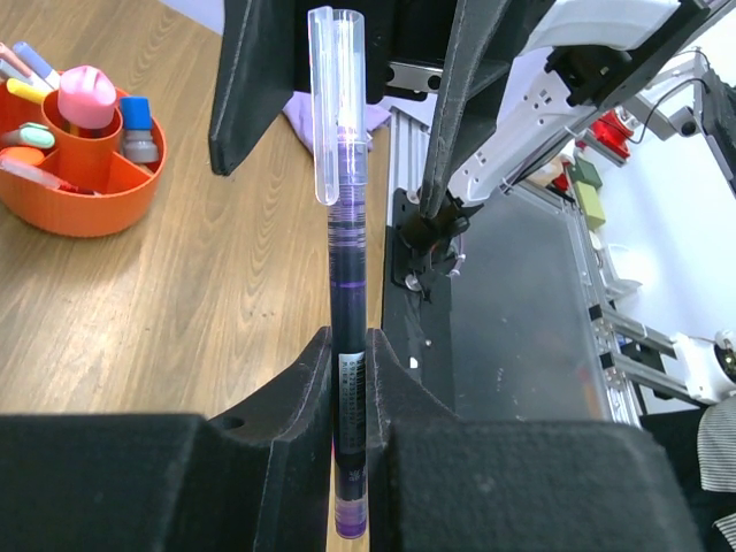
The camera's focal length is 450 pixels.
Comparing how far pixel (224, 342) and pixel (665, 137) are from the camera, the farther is pixel (665, 137).
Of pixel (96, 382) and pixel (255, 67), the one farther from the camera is pixel (96, 382).
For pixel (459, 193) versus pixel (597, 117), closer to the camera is pixel (597, 117).
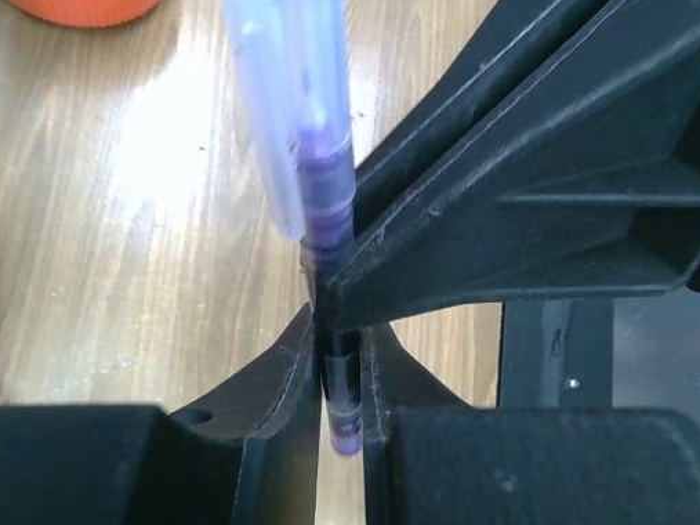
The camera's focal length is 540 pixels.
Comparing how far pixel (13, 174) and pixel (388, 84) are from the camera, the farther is pixel (388, 84).
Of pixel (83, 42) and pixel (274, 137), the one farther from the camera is pixel (83, 42).
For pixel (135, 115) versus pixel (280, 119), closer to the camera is pixel (280, 119).
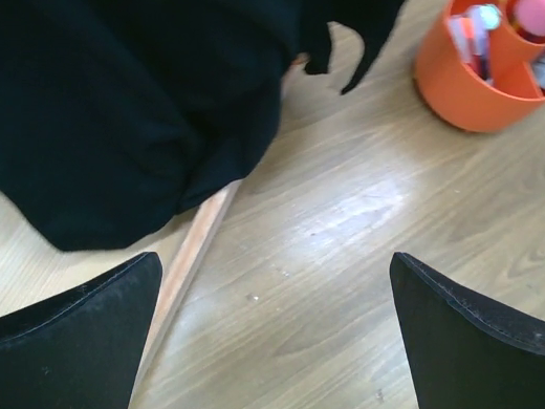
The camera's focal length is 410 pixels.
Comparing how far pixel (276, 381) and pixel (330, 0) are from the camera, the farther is pixel (276, 381).
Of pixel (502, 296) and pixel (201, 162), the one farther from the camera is pixel (502, 296).
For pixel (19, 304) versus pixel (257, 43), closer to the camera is pixel (257, 43).
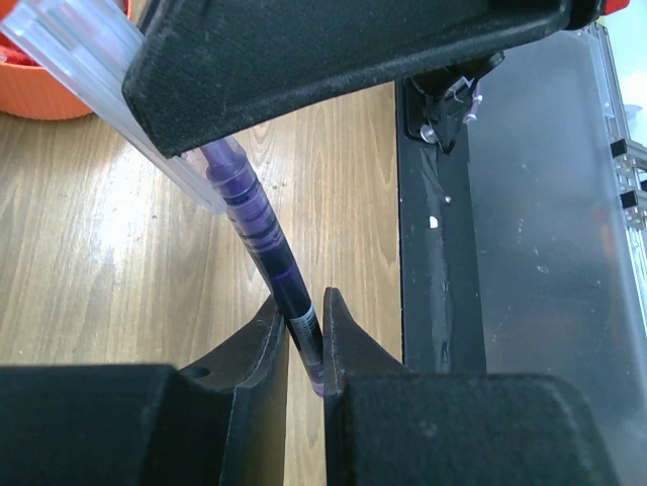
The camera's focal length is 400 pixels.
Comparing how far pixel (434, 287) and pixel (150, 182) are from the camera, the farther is pixel (434, 287).
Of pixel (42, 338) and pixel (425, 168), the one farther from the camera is pixel (425, 168).
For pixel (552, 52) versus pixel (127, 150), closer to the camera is pixel (127, 150).
